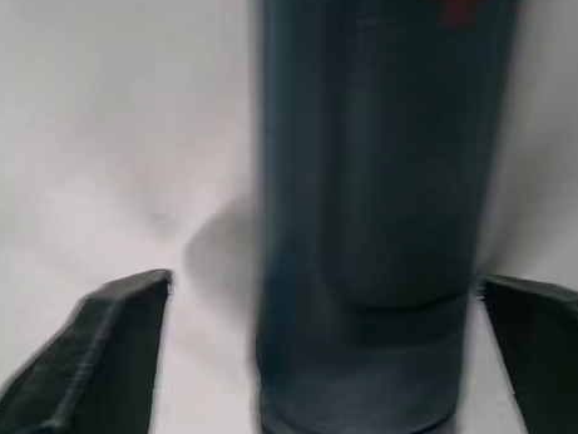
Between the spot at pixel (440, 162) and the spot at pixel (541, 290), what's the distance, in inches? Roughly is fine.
1 inch
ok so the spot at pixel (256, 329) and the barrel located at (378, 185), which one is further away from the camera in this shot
The spot at pixel (256, 329) is further away.
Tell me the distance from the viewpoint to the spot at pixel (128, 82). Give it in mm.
It's roughly 88 millimeters from the lens.
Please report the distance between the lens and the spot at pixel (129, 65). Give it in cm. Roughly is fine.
9 centimeters or so.
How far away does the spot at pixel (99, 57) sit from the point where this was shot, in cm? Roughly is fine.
About 9 centimeters.
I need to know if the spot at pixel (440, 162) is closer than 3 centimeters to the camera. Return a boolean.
false
